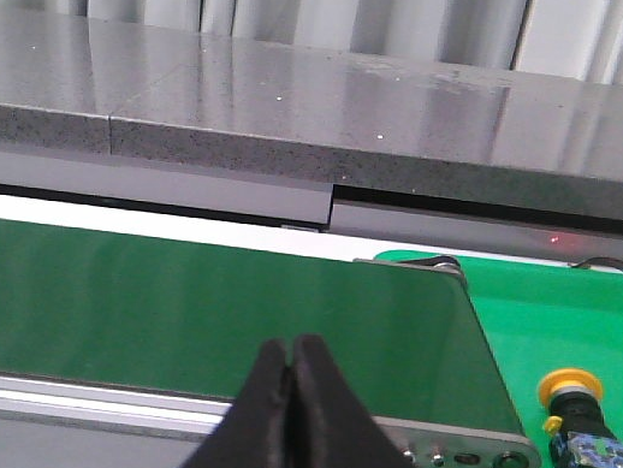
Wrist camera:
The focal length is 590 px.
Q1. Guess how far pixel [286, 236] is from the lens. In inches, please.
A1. approximately 22.9 inches

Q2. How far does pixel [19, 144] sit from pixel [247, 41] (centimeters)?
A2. approximately 55.1 centimeters

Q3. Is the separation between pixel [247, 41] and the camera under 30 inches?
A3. no

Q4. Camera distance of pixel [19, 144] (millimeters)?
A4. approximately 557 millimeters

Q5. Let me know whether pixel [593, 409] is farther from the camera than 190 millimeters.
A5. yes

